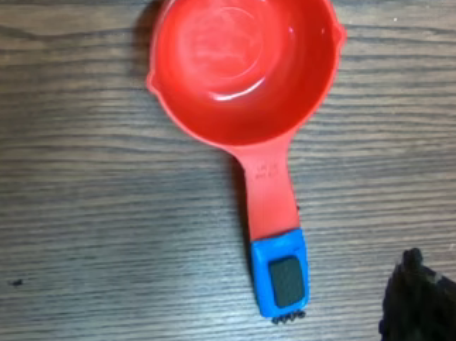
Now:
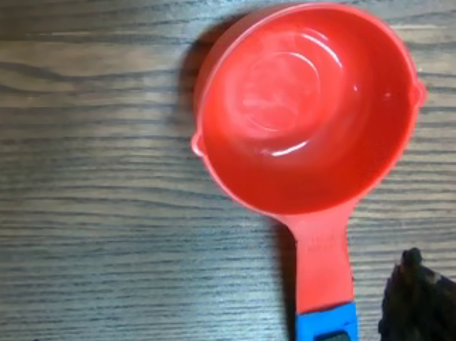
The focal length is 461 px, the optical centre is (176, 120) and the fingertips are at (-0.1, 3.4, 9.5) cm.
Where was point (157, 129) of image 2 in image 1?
[121, 81]
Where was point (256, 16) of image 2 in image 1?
out of view
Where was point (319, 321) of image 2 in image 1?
[271, 247]
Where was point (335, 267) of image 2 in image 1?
[280, 193]
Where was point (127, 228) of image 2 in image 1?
[98, 173]
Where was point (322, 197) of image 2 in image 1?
[266, 130]
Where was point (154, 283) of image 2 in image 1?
[125, 223]
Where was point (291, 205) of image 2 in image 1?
[238, 138]
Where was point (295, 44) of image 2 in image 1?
out of view
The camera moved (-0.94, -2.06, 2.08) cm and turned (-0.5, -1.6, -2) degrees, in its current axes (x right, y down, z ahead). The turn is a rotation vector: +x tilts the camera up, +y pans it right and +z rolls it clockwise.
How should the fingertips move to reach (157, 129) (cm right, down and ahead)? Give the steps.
In image 1: (121, 81)
Lens distortion: small
Without the rotation = (121, 81) rotated by (0.5, 1.6, 2) degrees = (135, 75)
Parallax in y = 75 - 129 = -54 px
Pixels from centre = 75 - 120 = -45 px
Depth = (focal length × move down - pixels from centre × move ahead) / parallax = (461 × (-2.06) - (-45) × 2.08) / (-54) = (-949.66 - (-93.6)) / (-54) = -856.06 / (-54) = 15.9 cm
Right of the camera = (x - centre x) × depth / focal length = (157 - 176) × 15.9 / 461 = -0.7 cm
Down from the camera = (y - centre y) × depth / focal length = (129 - 120) × 15.9 / 461 = 0.3 cm
Offset = (right, down, depth) - fingertips = (-0.7, 0.3, 15.9) - (-0.1, 3.4, 9.5) = (-0.6, -3.1, 6.4) cm
Is that point where the fingertips would close? no
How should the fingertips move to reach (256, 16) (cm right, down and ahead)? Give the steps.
In image 1: out of view, so can't triangulate
Depth ≈ 12.8 cm
Right of the camera = (x - centre x) × depth / focal length = (256 - 176) × 12.8 / 461 = 2.2 cm
Down from the camera = (y - centre y) × depth / focal length = (16 - 120) × 12.8 / 461 = -2.9 cm
Offset = (right, down, depth) - fingertips = (2.2, -2.9, 12.8) - (-0.1, 3.4, 9.5) = (2.3, -6.3, 3.3) cm
Is that point where the fingertips would close? no
